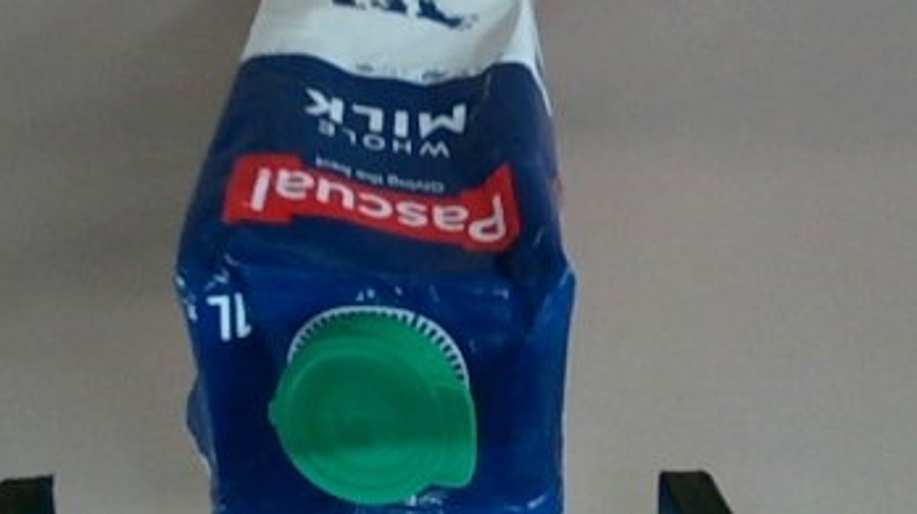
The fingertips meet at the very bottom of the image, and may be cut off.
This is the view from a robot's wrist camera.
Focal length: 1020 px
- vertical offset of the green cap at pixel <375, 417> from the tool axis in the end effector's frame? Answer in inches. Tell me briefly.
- 0.4 in up relative to the gripper axis.
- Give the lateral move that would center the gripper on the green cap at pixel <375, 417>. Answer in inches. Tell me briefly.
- 0.1 in right.
